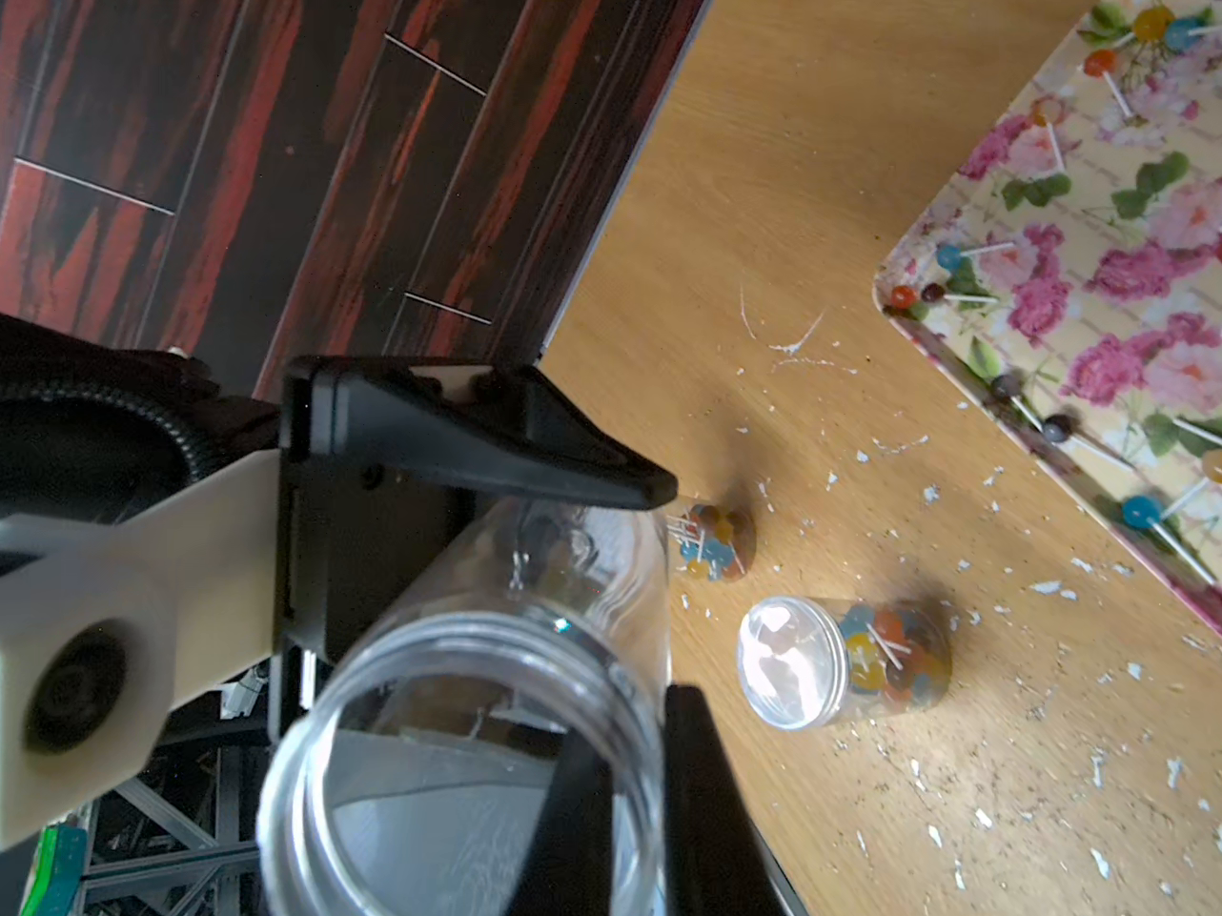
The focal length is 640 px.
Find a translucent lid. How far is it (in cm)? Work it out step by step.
Pixel: (791, 647)
Edge pixels: (738, 663), (845, 663)
Span in pixels = 845 - 738 = 107 px
True span ≈ 5.1 cm
Depth = focal length × true span / span in pixels = 640 × 5.1 / 107 = 30.5 cm
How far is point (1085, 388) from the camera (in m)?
0.335
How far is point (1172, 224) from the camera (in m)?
0.321
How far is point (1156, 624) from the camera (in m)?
0.293
